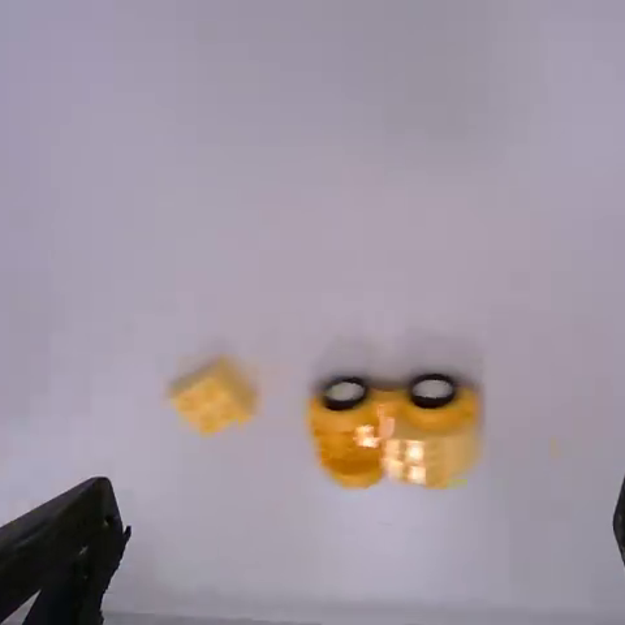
The yellow lego car vs the small yellow block, closer to tool tip?
Looks like the yellow lego car.
